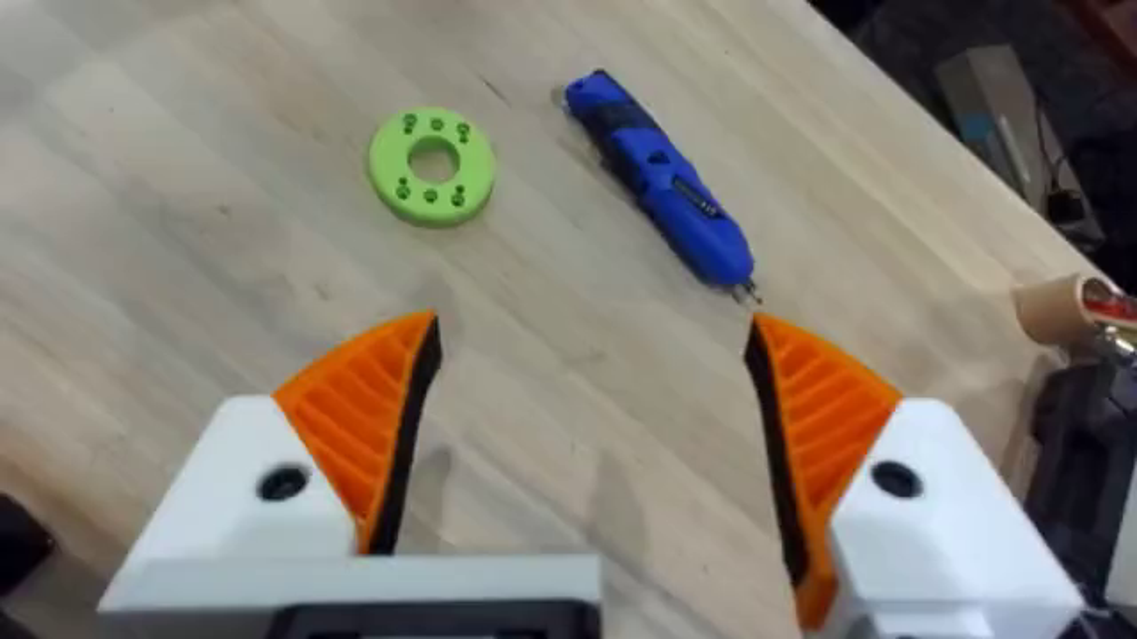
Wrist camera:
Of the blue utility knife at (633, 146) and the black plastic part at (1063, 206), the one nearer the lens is the blue utility knife.
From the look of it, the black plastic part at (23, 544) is 13.8 inches from the camera.
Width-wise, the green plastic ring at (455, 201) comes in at 3.5 inches.
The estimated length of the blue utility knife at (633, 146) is 8.7 inches.
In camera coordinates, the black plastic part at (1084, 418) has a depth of 21.2 inches.
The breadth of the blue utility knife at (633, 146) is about 1.9 inches.
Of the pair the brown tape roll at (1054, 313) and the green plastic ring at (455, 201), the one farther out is the brown tape roll.
